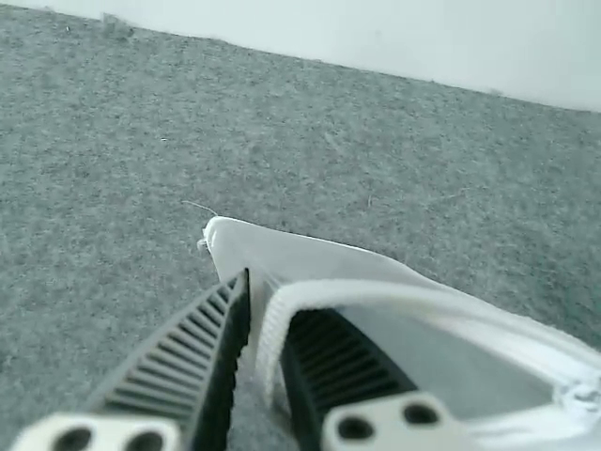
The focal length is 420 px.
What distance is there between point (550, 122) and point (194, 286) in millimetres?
359

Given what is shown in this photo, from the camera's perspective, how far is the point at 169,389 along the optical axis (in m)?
0.085

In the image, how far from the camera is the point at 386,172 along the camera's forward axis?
13.54 inches

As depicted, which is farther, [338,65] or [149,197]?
[338,65]

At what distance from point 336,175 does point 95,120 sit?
0.649 ft

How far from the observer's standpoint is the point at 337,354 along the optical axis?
97 mm

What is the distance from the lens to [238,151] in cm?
33.9

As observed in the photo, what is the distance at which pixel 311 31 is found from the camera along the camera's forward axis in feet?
1.312

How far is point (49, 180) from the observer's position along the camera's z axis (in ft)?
1.006

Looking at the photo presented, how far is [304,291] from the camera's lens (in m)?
0.113

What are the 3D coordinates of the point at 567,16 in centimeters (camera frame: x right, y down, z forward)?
(23.6, -18.8, 37.3)

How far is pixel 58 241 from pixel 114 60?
185 mm

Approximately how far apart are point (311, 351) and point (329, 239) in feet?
0.682

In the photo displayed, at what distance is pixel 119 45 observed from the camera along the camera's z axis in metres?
0.390

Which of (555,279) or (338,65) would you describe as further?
(338,65)

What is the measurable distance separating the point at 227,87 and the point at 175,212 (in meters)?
0.137

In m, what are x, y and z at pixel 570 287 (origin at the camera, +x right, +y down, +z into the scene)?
(0.194, 0.041, 0.306)

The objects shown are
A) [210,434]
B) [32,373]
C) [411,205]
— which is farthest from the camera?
[411,205]

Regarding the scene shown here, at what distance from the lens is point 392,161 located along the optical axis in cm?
35.1

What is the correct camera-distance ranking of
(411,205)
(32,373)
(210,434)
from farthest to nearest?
(411,205)
(32,373)
(210,434)

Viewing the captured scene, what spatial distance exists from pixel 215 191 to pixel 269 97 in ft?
0.368

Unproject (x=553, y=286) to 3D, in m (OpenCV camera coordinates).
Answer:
(0.181, 0.040, 0.305)

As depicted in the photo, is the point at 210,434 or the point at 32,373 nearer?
the point at 210,434
